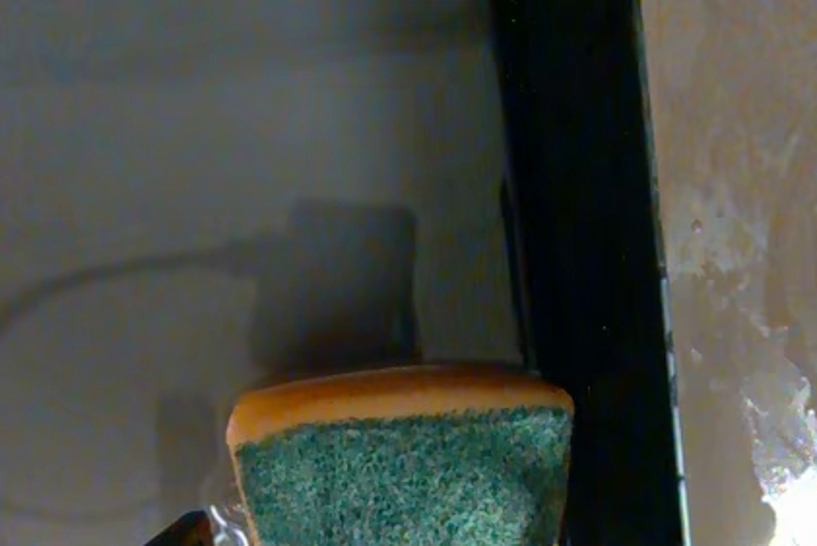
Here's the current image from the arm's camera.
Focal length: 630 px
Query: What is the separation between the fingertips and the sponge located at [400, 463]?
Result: 1.4 cm.
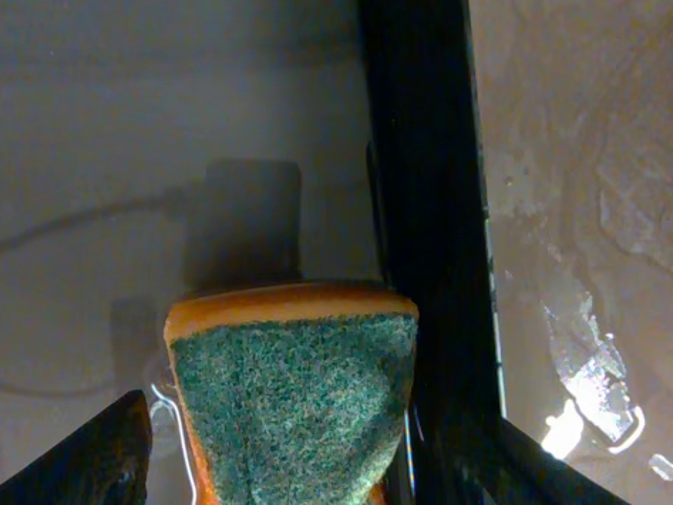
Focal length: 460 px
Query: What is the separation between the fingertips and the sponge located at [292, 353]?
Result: 1.7 cm.
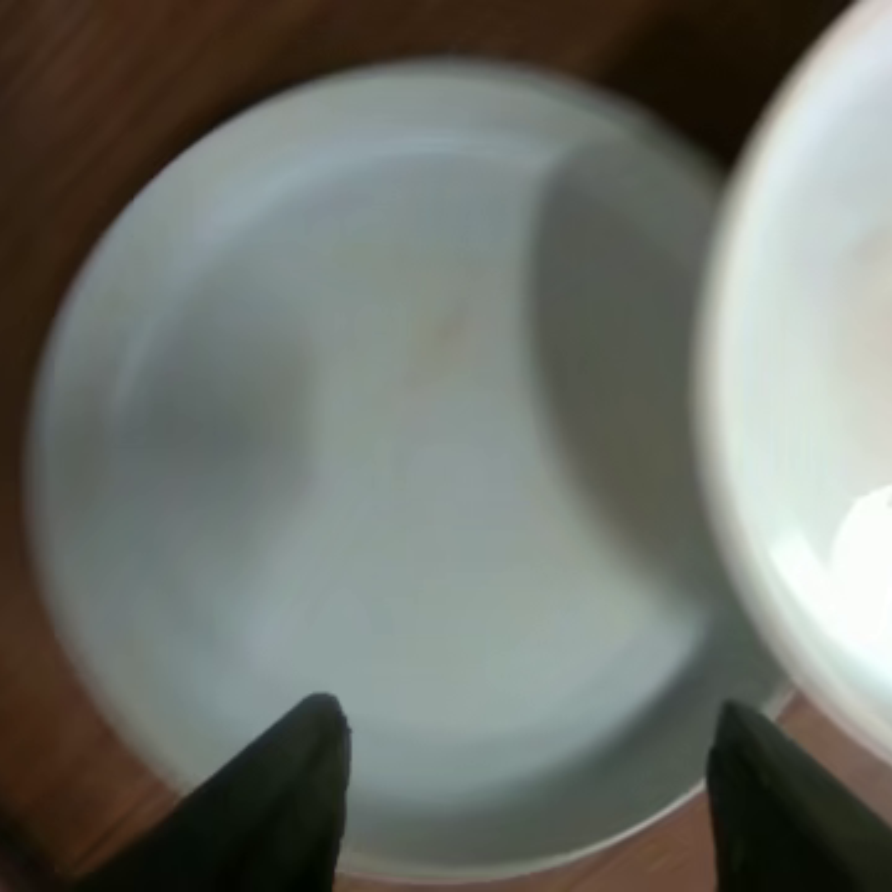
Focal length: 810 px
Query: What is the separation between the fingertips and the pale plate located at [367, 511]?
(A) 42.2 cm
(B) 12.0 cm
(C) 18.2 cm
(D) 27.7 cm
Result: (B)
